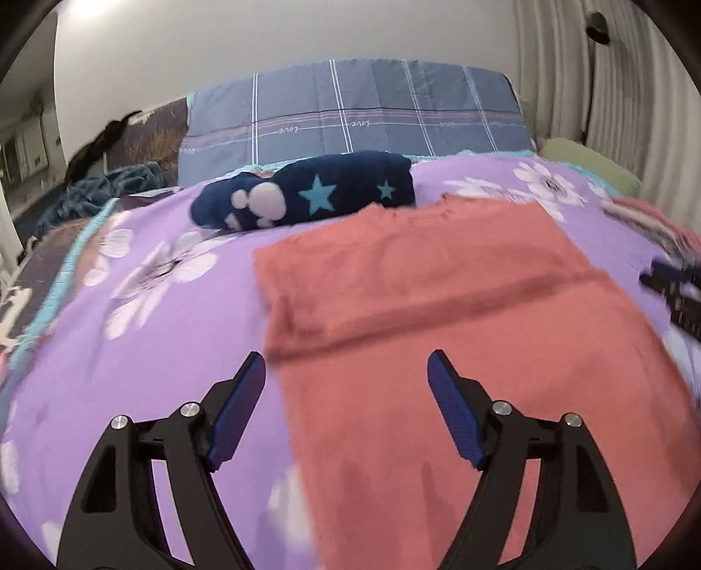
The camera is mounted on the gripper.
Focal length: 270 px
> Measure how far pixel (525, 211) and pixel (165, 329) are from each other. Give it in centimeters. A rough figure will do. Just the number.
49
> How much is the distance from pixel (226, 378) to pixel (424, 354) in centimeters? A rough figure will do. Just the number.
15
> Now find how far pixel (337, 499) is from pixel (444, 361). Give it in centimeters. A rough figure will do. Just the number.
10
> Compute the depth of pixel (444, 361) in camera coordinates. Give it in centimeters. A rough figure will do. Just the number.
10
> Find the distance between pixel (165, 329) and the camera. Give it in centimeters. A rough figure will do. Just the number.
23
> the depth at pixel (226, 378) in centimeters? A rough figure will do. Just the number.
18
> Distance of pixel (525, 211) from the lens in centimeters? A rough figure will do. Just the number.
33
> How far away does pixel (424, 354) sit from the point where this was shot in centimeters? A rough figure will do. Just the number.
19
